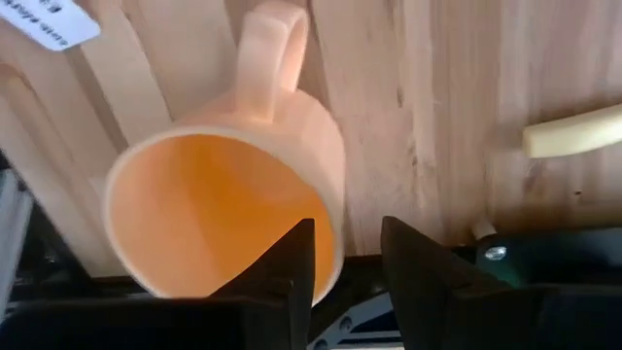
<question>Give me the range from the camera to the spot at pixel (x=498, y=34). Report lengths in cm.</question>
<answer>Approx. 15.3 centimetres</answer>
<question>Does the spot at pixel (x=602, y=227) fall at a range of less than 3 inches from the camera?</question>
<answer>No</answer>
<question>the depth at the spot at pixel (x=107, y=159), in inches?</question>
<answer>Approx. 8.4 inches</answer>
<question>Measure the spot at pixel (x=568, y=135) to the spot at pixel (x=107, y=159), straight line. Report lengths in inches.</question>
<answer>Approx. 10.9 inches</answer>
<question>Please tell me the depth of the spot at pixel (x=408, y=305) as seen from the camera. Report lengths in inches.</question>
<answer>Approx. 3.1 inches</answer>
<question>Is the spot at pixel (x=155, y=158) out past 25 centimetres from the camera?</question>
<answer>No</answer>
